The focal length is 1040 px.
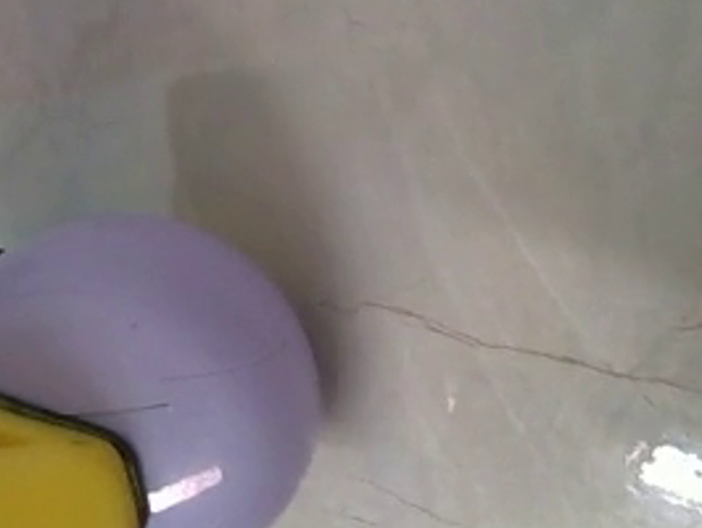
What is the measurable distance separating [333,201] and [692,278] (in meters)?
0.049

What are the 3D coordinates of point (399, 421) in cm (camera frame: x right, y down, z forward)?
(0.6, 2.0, 13.2)

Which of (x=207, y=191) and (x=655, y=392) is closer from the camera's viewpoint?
(x=655, y=392)

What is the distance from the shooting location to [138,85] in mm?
156

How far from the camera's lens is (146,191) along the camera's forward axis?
0.164 metres

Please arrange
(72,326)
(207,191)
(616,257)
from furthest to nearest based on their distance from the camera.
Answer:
1. (207,191)
2. (72,326)
3. (616,257)

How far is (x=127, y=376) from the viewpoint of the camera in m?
0.121

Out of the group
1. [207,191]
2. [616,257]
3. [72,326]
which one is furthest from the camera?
[207,191]

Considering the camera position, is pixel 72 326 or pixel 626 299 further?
pixel 72 326

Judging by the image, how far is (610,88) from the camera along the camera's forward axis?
0.308ft

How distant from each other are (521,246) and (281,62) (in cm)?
4.1

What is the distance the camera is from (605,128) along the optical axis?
0.096 m

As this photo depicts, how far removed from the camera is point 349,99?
4.77 inches

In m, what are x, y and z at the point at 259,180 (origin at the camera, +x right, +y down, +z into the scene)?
(-0.012, -0.011, 0.140)

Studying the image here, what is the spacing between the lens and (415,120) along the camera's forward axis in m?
0.114

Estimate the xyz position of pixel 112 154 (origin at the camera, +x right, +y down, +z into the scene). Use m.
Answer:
(-0.039, -0.018, 0.169)

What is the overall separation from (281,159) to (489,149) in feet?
0.119

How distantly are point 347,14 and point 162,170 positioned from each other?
5.2 centimetres

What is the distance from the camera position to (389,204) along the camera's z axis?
0.399ft

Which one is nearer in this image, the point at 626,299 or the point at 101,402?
the point at 626,299

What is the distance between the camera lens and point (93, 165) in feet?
0.576

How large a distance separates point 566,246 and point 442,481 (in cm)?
4.0
